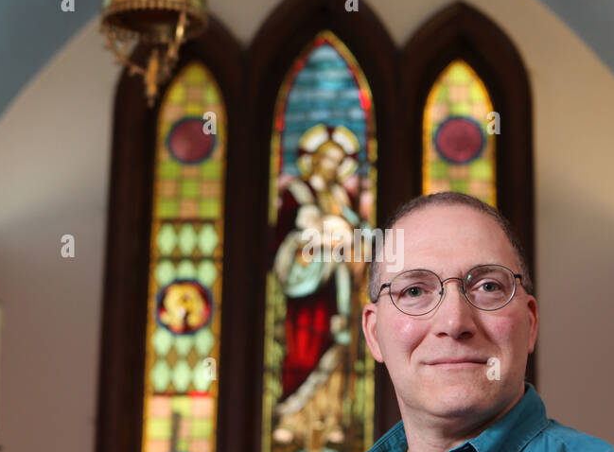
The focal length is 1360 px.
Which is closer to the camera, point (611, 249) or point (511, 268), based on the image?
point (511, 268)

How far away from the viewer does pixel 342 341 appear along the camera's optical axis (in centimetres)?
644

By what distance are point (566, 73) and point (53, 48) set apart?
252 cm

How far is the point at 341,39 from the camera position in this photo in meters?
6.85

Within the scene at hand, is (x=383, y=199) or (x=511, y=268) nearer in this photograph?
(x=511, y=268)

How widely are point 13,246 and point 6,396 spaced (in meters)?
0.73

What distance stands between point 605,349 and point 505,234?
4836 mm

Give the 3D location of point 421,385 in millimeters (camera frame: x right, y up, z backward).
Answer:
(125, -174, -1476)

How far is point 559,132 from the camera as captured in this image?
21.4ft

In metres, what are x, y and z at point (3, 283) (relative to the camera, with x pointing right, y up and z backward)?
(-1.43, -0.27, -6.48)

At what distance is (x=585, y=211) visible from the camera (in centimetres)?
639

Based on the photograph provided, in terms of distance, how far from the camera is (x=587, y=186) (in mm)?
6428

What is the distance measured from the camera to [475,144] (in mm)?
6640

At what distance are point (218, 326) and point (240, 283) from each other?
0.78 ft

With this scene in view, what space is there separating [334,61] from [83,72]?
4.09 feet

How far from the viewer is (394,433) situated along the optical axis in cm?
163

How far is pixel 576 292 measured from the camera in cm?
627

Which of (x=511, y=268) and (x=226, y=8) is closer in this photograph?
(x=511, y=268)

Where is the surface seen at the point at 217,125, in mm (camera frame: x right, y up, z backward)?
(-443, 496, -6765)

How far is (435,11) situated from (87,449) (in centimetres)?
269

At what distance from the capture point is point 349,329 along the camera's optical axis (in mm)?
6430
